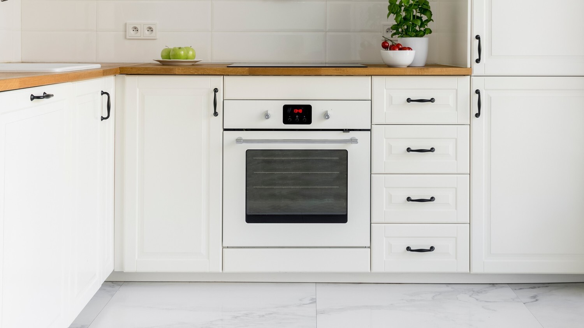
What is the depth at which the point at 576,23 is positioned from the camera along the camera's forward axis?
6.84ft

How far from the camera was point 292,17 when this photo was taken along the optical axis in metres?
2.70

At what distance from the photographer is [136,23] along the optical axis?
106 inches

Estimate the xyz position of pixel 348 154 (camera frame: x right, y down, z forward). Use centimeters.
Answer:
(22, -4, 213)

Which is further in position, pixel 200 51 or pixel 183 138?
pixel 200 51

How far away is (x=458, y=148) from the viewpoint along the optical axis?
2.13 m

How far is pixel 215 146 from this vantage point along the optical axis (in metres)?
2.12

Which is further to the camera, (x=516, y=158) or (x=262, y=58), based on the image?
(x=262, y=58)

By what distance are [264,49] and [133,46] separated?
65 centimetres

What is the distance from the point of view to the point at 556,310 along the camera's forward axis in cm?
203

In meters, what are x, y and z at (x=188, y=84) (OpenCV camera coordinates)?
(-0.40, -0.30, 2.09)

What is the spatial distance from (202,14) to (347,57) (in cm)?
74

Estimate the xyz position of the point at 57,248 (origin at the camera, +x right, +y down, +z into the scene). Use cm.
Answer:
(-65, 23, 151)

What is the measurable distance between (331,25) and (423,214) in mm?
1088

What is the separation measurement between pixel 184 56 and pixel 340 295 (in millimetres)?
1214

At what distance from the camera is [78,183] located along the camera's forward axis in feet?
5.52

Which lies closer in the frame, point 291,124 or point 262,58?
point 291,124

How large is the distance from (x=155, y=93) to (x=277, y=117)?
1.57 feet

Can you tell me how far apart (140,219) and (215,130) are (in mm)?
460

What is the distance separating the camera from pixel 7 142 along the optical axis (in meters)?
1.18

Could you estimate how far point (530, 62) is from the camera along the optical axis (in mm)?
2100
